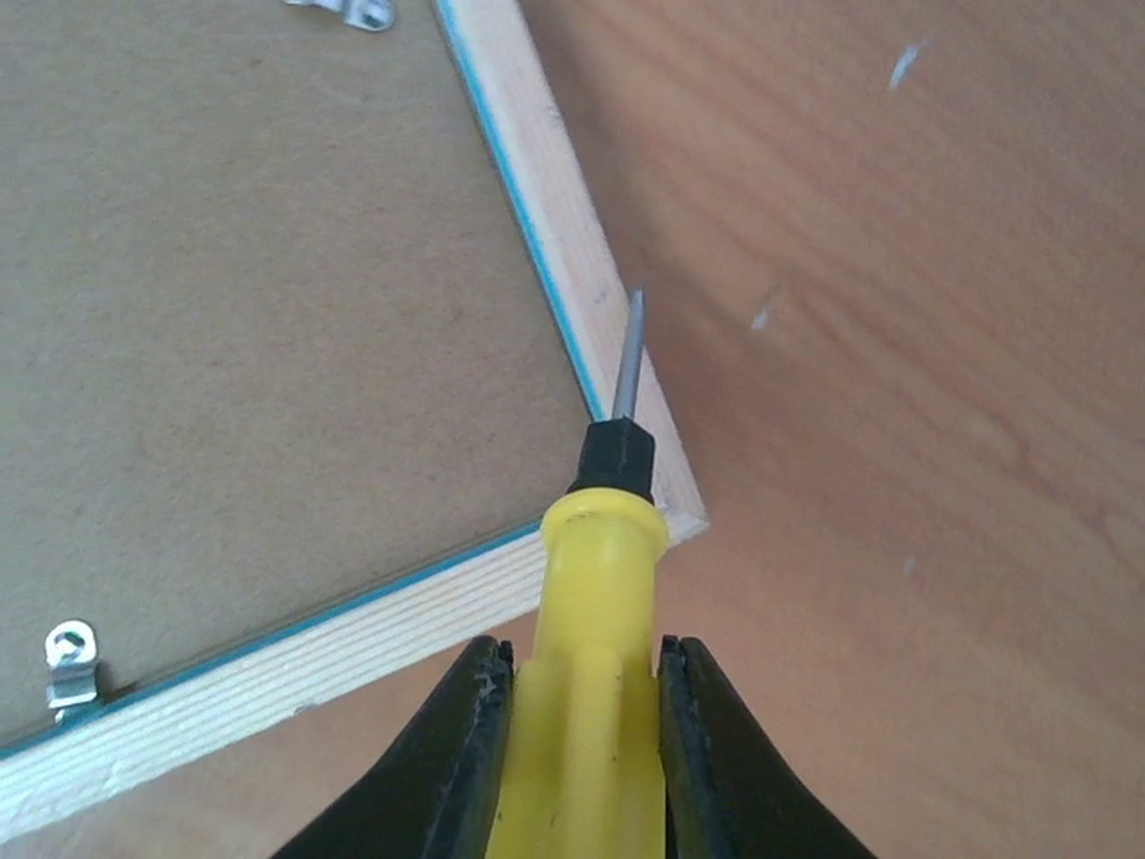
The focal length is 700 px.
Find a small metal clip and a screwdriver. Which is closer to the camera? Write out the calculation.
Small metal clip: at (68, 645), depth: about 14.5 cm
Screwdriver: at (582, 777), depth: about 7.9 cm
Comparison: 7.9 < 14.5
Closer to the camera: screwdriver
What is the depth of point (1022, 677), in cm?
19.6
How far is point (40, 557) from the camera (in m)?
0.14
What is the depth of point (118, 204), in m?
0.15
